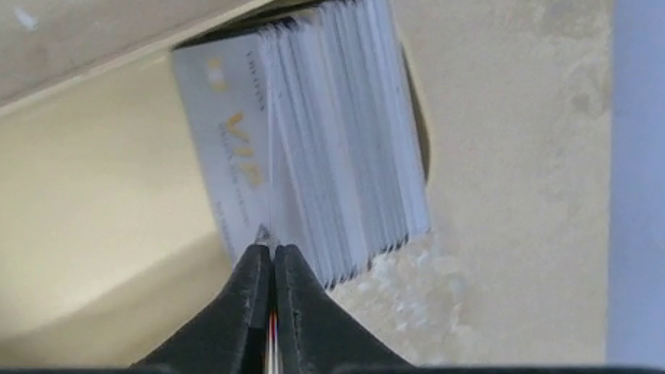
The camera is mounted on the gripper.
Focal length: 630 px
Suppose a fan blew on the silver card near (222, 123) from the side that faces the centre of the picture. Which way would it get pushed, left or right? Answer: left
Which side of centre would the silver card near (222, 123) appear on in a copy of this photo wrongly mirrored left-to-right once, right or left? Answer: right
